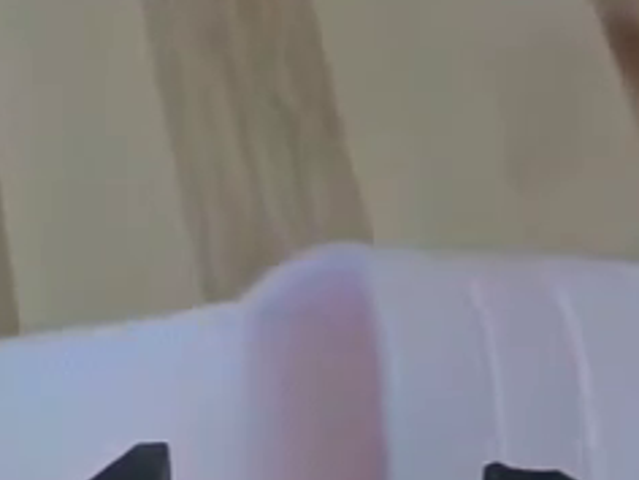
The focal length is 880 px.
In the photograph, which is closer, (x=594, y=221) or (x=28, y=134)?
(x=28, y=134)

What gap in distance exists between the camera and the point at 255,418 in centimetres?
17.2

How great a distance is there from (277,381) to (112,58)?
0.346ft

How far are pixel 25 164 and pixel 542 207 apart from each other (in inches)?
5.37

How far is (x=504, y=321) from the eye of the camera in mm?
168

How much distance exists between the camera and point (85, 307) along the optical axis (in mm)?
203

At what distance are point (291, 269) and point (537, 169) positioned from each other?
3.98 inches

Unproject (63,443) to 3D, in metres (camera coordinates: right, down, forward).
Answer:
(-0.050, 0.040, 0.164)

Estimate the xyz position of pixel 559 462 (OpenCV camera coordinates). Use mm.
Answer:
(43, 41, 162)

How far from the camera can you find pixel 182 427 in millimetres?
171

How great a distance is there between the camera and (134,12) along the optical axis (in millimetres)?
237

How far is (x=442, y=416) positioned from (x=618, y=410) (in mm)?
40

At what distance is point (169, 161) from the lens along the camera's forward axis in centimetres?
22.3

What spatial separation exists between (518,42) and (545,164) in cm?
3.9

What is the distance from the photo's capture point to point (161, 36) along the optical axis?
23.6cm

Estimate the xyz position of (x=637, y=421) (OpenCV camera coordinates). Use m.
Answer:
(0.061, 0.036, 0.174)

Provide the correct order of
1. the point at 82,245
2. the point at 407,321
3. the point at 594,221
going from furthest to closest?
the point at 594,221 → the point at 82,245 → the point at 407,321

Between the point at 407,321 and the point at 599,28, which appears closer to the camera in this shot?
the point at 407,321

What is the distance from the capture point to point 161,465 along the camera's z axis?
95 millimetres

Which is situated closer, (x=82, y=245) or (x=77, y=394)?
(x=77, y=394)

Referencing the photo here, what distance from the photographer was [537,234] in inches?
9.49

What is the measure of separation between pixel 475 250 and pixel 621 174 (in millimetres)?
52

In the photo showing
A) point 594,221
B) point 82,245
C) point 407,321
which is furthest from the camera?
point 594,221
